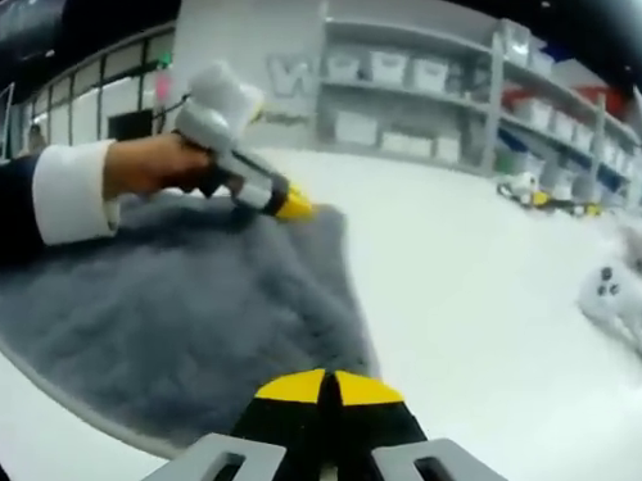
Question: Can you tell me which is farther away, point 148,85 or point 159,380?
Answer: point 148,85

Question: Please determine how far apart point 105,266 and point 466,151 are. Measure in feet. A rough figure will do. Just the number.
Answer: 10

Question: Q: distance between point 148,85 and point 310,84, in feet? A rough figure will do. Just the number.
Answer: 8

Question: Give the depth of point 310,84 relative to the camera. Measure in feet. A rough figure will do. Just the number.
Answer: 8

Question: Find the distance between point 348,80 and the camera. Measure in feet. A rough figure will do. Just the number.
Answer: 6

